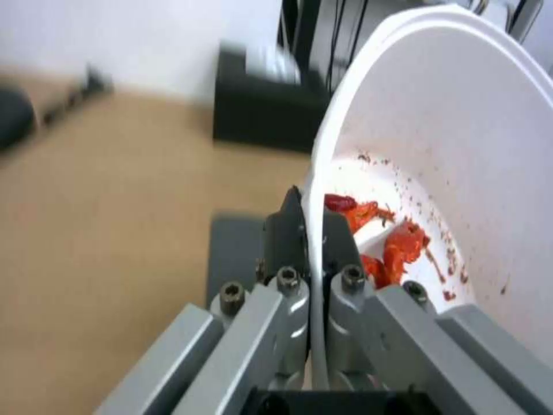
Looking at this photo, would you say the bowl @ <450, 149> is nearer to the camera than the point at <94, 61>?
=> Yes
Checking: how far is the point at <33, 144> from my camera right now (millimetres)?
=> About 468 millimetres
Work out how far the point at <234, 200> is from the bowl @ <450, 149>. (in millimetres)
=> About 325 millimetres
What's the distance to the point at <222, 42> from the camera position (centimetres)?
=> About 53.7 centimetres
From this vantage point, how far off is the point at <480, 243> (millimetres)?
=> About 225 millimetres
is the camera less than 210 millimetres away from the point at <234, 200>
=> No
